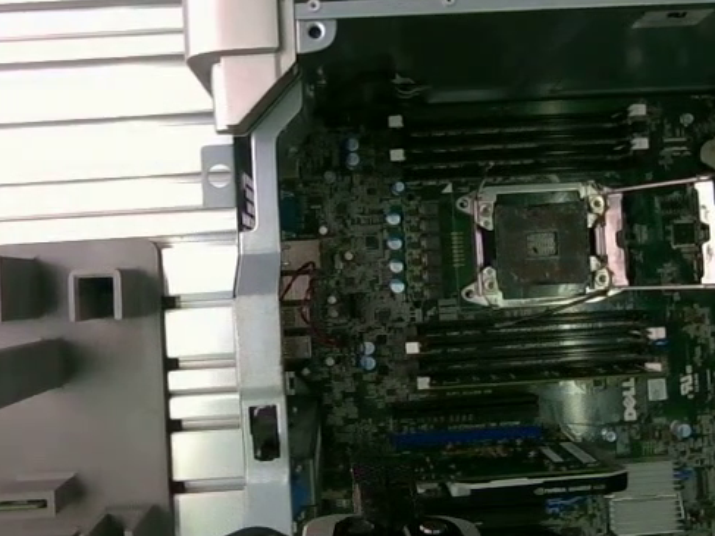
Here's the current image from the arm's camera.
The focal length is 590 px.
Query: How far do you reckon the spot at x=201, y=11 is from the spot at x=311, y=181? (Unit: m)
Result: 0.157 m
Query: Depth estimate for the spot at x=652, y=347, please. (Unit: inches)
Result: 14.1 in
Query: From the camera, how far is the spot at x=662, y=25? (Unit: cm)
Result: 24.7 cm
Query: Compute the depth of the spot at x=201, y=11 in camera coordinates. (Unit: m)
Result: 0.211 m
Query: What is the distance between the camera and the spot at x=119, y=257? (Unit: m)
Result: 0.371 m
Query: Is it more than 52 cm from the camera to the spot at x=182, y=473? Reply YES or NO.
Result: NO
